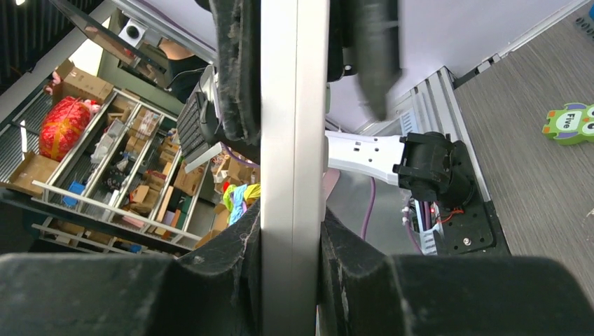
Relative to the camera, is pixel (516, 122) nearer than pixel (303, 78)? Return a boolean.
False

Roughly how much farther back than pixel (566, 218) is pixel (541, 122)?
7.2cm

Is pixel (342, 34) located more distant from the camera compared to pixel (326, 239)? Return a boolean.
True

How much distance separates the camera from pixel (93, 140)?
345.7cm

